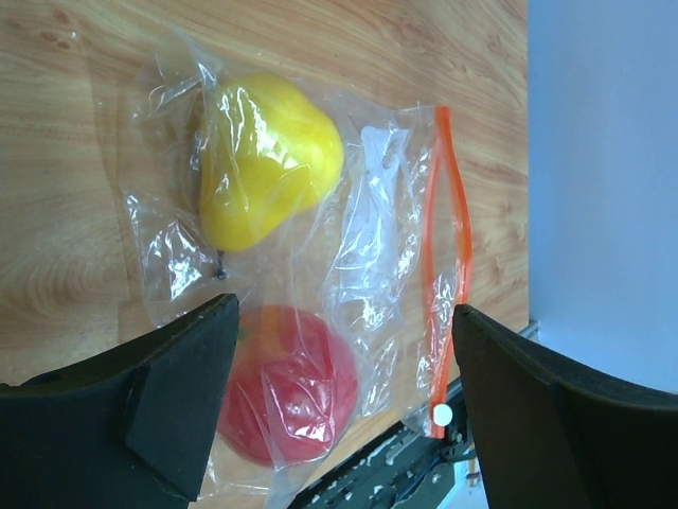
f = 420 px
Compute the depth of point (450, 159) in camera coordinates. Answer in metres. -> 0.314 metres.
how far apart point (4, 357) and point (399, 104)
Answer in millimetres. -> 341 millimetres.
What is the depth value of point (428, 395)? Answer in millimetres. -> 311 millimetres.
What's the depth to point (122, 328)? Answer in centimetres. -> 19.6 centimetres.
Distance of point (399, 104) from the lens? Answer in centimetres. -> 38.3 centimetres.
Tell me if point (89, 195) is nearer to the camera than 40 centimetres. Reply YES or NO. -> YES.
